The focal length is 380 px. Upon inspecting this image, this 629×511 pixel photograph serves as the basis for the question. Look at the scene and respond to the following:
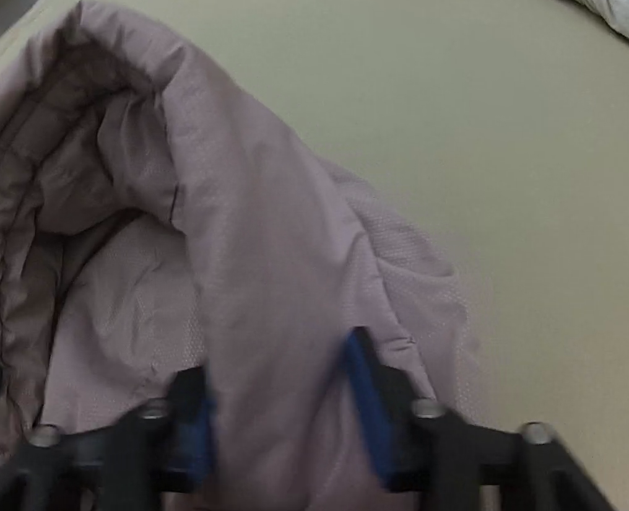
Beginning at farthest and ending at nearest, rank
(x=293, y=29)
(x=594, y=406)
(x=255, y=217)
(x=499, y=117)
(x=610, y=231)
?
(x=293, y=29) → (x=499, y=117) → (x=610, y=231) → (x=594, y=406) → (x=255, y=217)

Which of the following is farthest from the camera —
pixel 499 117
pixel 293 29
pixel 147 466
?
pixel 293 29

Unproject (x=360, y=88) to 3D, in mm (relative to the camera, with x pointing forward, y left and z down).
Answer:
(235, -32, -111)

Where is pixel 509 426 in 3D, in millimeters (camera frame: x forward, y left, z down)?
(132, -82, 72)

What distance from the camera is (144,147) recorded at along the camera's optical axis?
130mm

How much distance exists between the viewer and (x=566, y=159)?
18.9 centimetres

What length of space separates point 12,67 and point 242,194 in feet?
0.36

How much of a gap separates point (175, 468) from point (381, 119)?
21.1 cm

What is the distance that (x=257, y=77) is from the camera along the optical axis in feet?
0.84

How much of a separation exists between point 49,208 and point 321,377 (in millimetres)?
134

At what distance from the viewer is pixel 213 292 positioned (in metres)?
0.09

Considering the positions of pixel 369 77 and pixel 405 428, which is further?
pixel 369 77

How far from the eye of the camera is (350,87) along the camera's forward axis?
0.24 metres

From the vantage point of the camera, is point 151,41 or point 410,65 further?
point 410,65

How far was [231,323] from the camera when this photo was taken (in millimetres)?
90

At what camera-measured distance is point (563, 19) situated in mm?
265

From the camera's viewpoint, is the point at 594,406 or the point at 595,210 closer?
the point at 594,406

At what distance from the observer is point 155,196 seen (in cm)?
13.9

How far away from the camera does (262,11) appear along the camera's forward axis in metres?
0.31

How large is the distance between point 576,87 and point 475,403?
242mm

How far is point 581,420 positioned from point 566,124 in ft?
0.60

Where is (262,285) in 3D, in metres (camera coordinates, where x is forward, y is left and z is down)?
(0.098, 0.013, 0.008)
